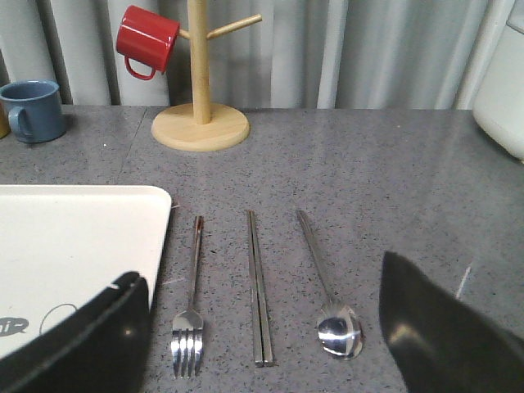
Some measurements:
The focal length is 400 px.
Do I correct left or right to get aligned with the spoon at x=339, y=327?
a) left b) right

b

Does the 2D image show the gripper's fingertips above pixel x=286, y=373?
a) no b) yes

b

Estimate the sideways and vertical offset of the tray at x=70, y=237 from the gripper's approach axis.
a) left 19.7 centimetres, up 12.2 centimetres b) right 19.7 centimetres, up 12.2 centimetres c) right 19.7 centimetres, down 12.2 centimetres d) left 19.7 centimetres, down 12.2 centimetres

d

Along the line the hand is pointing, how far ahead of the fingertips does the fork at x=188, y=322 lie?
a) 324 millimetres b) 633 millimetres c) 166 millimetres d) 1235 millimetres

c

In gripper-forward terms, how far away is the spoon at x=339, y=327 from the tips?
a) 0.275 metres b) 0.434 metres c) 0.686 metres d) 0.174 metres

d

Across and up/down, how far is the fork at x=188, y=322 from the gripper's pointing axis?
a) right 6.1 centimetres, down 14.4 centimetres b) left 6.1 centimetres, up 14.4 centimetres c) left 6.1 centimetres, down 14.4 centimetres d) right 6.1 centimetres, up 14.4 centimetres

c

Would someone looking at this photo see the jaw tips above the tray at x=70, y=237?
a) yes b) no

b

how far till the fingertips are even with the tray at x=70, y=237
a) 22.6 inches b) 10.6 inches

b

